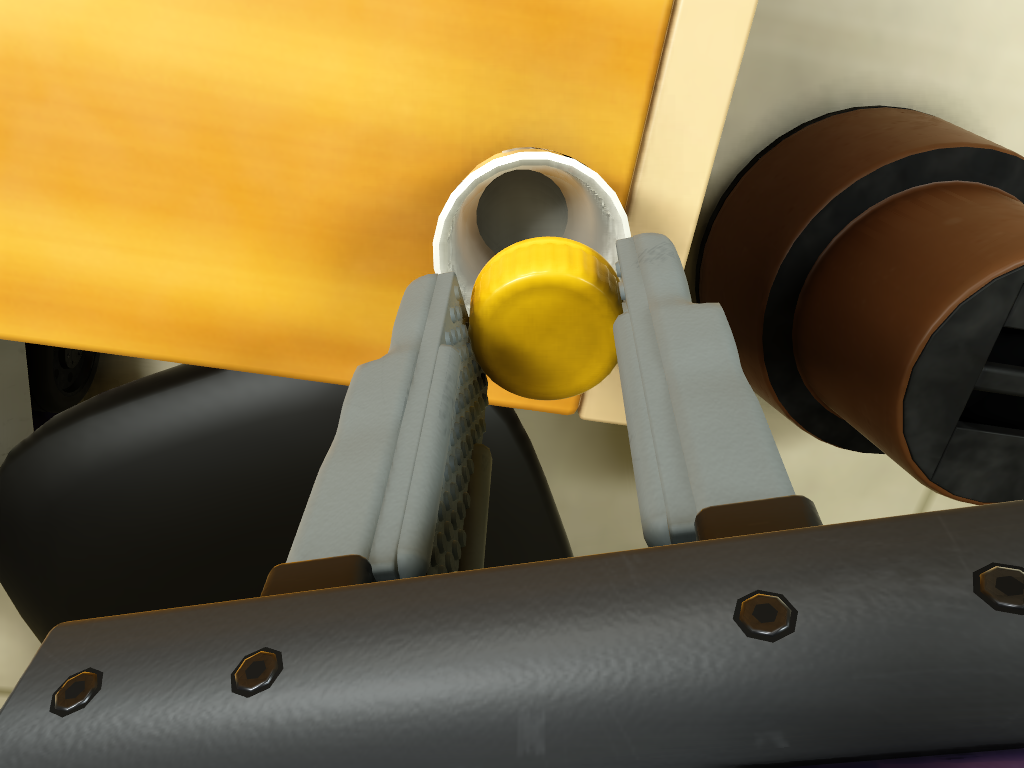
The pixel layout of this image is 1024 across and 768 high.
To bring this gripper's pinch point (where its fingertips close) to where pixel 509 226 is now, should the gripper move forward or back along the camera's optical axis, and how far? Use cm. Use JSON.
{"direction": "forward", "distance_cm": 6.7}

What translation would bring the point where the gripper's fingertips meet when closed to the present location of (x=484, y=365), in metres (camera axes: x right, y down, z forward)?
(-0.013, 0.010, -0.005)

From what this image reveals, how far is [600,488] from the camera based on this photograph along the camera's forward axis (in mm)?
1184

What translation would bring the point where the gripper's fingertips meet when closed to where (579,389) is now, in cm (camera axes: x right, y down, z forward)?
(0.6, 1.5, -0.2)

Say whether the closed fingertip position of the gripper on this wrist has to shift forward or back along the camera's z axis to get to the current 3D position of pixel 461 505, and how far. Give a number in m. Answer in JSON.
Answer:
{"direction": "back", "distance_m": 0.033}

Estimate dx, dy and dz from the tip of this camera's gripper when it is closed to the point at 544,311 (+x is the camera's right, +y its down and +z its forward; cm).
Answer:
(-0.1, 0.0, -1.2)

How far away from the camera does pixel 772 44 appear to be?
92.3cm

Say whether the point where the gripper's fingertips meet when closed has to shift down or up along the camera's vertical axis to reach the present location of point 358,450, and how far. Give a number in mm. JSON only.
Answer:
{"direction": "down", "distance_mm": 23}

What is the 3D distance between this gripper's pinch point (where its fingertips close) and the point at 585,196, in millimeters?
61

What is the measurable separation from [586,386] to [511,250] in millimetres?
31

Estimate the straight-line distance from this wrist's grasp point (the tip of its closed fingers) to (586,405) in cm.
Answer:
10.0

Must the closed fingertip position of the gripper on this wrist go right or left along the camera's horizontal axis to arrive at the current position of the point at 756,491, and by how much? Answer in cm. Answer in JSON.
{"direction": "right", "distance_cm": 2.0}

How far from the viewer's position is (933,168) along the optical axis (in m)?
0.80

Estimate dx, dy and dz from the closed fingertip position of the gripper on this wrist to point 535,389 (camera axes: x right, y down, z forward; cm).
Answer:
(-0.3, 1.5, -0.2)

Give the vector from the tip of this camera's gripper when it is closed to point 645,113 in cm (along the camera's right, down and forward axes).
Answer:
(3.0, -6.2, 5.9)

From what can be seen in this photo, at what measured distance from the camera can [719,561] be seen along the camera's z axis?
0.06 metres

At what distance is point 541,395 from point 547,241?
31mm

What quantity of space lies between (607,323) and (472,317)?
0.03 meters

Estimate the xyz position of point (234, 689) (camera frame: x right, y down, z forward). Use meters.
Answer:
(-0.024, 0.026, 0.065)

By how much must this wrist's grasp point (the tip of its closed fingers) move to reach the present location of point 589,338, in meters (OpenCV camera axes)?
(0.008, 0.005, -0.009)
